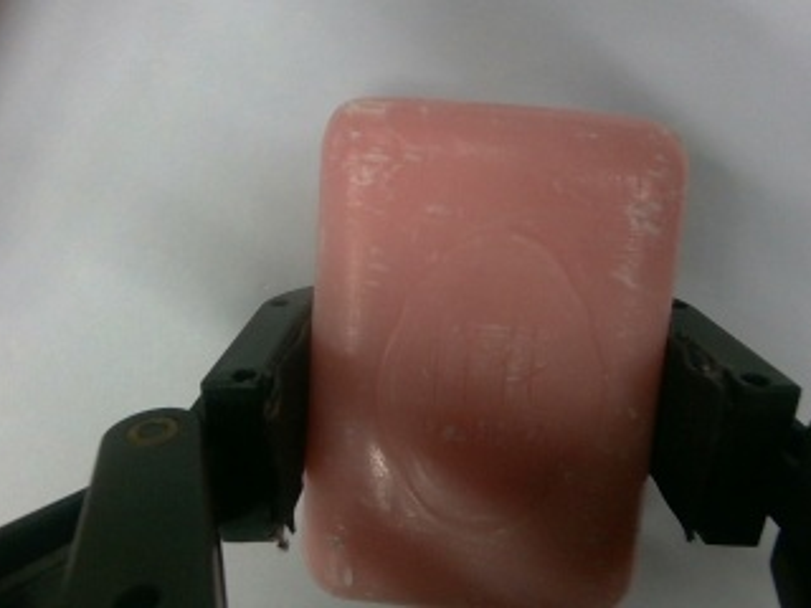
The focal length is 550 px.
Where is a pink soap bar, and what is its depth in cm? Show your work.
Location: (500, 221)
Edge pixels: (313, 345), (660, 368)
Size in pixels = √((660 − 313)² + (368 − 345)²) = 348 px
Physical size ≈ 4.5 cm
Distance = focal length × physical size ÷ size in pixels = 550 × 4.5 ÷ 348 = 7.1 cm
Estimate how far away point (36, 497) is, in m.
0.11
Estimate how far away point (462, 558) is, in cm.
7.2
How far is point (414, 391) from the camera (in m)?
0.07
